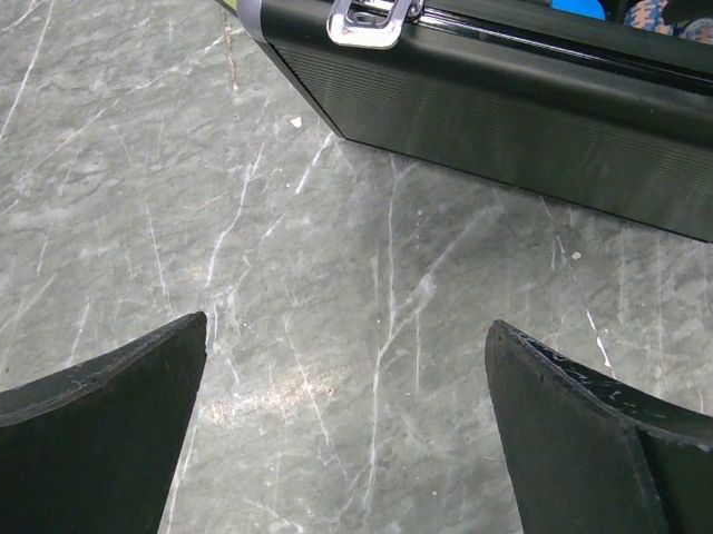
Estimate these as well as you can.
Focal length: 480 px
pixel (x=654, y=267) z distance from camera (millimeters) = 370
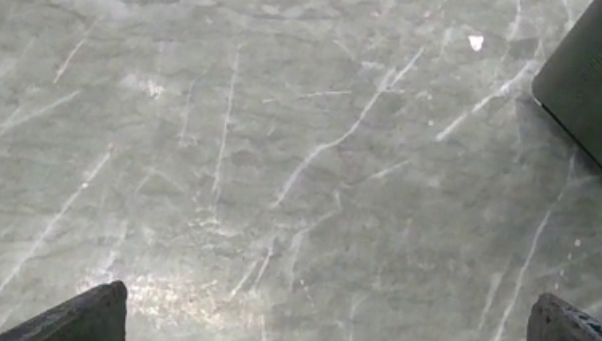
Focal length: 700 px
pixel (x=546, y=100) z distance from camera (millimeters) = 354
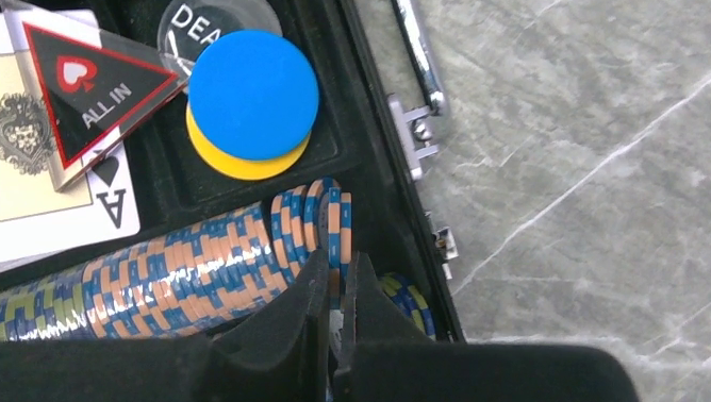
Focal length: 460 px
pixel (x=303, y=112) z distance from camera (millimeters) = 184
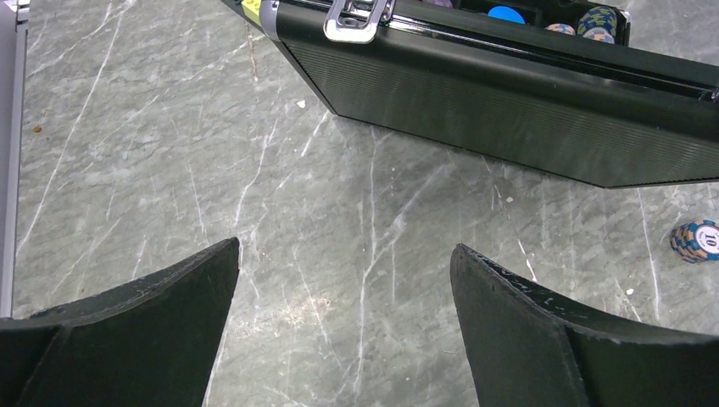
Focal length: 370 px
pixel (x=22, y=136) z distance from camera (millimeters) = 422
